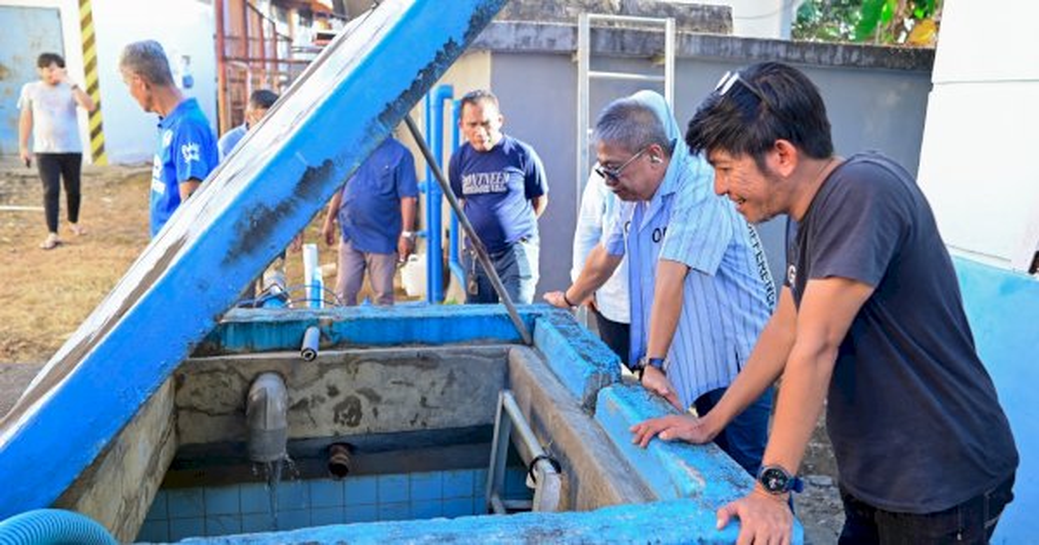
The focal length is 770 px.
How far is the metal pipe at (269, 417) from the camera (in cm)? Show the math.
Edge pixels: (266, 372), (266, 463)
Actual size ≈ 26.7 cm
Apparent size = 463 − 372 = 91 px
Depth = focal length × actual size / apparent size = 770 × 26.7 / 91 = 225.9 cm
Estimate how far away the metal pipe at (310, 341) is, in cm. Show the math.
Edge pixels: (312, 325), (308, 361)
Actual size ≈ 10.9 cm
Apparent size = √((312 − 308)² + (361 − 325)²) = 36 px
Depth = focal length × actual size / apparent size = 770 × 10.9 / 36 = 233.1 cm
